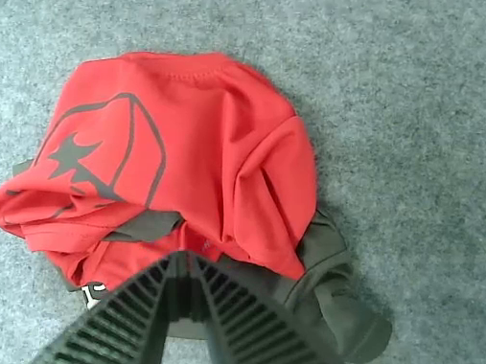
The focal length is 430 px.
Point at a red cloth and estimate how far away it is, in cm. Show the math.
Pixel: (193, 136)
Edge pixels: (15, 177), (314, 160)
Apparent size = √((314 - 15)² + (177 - 160)²) = 299 px
Physical size ≈ 17.0 cm
Distance from the camera = focal length × physical size / apparent size = 430 × 17.0 / 299 = 24.4 cm
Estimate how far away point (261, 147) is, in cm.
24.4
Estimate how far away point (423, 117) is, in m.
0.293
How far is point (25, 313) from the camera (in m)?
0.310
